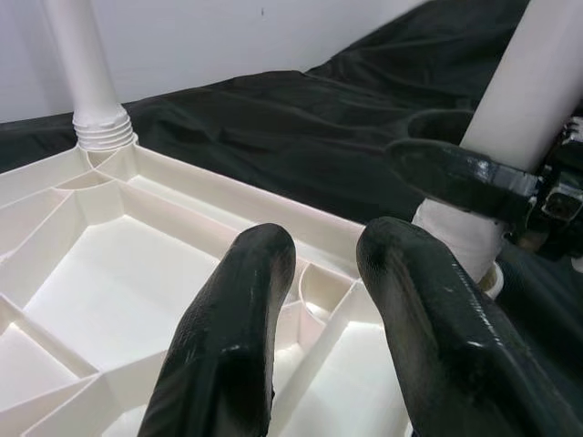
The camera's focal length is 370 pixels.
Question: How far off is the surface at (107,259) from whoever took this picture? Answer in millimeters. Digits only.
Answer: 269

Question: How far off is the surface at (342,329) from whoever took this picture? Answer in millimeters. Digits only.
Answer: 214

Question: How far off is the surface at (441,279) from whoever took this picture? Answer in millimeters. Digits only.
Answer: 65

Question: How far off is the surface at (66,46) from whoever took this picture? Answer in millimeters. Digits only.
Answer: 295

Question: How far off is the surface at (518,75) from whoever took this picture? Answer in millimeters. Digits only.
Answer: 155

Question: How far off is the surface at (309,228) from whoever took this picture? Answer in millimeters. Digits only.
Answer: 270

